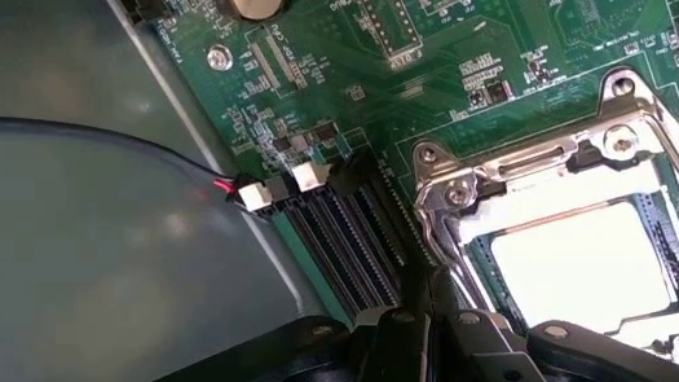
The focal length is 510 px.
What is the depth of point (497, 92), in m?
0.140
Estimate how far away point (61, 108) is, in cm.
12.6
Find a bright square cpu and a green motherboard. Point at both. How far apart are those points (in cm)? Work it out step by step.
Bright square cpu: at (582, 262), depth: about 14.7 cm
Green motherboard: at (361, 22), depth: about 14.2 cm
Difference across the image: about 9.3 cm
Depth difference = 14.7 - 14.2 = 0.5 cm
Total distance = sqrt(difference across the image^2 + depth difference^2) = sqrt(9.3^2 + 0.5^2) = 9.3 cm
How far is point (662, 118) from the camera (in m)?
0.130
